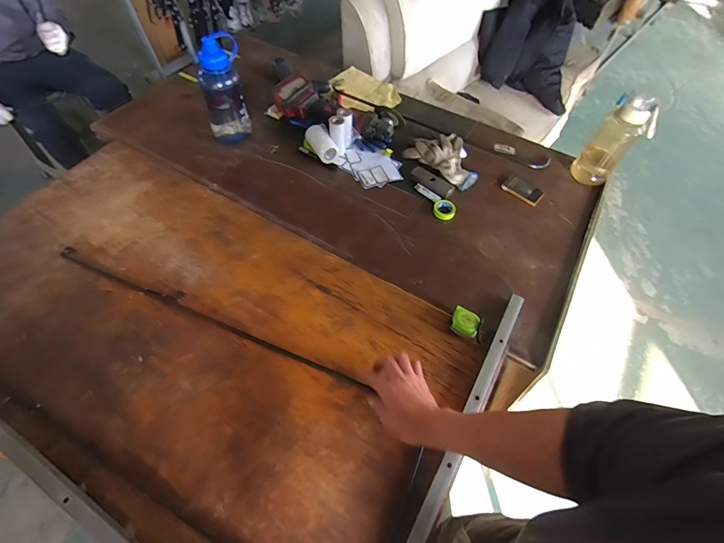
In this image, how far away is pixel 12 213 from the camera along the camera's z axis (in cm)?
89.6

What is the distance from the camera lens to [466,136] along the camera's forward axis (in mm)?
1168

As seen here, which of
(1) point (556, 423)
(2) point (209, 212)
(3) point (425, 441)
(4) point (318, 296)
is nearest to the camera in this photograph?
(1) point (556, 423)

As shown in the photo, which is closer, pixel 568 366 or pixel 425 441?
pixel 425 441

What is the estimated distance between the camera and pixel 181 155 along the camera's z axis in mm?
1034

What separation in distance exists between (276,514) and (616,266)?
1911 mm

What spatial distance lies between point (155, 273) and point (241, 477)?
48.0 centimetres

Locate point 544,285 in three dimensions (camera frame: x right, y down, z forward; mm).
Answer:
(423, 33, 839)

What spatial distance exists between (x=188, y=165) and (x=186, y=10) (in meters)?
1.267

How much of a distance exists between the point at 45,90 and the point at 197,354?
1.720m

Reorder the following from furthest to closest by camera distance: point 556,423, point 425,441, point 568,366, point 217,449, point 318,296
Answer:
1. point 568,366
2. point 318,296
3. point 217,449
4. point 425,441
5. point 556,423

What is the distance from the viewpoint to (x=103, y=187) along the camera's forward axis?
0.952 meters

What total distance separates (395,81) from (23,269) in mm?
1582

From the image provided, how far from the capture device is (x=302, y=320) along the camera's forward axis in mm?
766

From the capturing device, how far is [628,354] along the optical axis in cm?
153.0

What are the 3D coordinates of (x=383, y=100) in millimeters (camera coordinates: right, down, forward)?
(73, -586, 1239)

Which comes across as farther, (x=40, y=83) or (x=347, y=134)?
(x=40, y=83)

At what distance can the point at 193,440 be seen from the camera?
63.2cm

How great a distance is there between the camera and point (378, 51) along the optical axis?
159.9cm

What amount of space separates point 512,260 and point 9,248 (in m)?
1.183

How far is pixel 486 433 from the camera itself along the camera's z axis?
50.6 centimetres

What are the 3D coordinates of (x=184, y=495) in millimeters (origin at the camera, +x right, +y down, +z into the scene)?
(-285, 361, 580)

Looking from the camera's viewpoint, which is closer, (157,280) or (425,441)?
(425,441)
